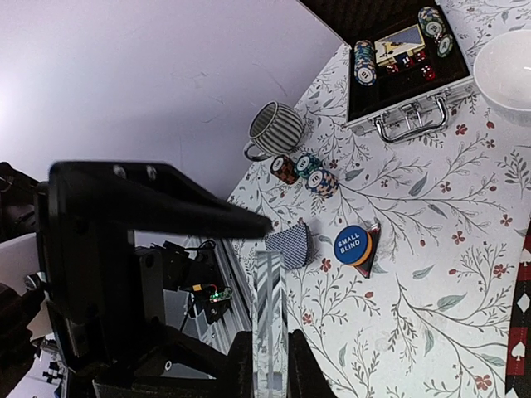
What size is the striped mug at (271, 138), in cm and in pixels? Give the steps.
Physical span ≈ 12.0 cm
Endpoints: (261, 160), (288, 106)
Span in pixels = √((288 - 261)² + (160 - 106)²) = 60 px
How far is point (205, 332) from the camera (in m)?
0.507
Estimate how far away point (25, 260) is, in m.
0.105
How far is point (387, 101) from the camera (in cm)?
34.8
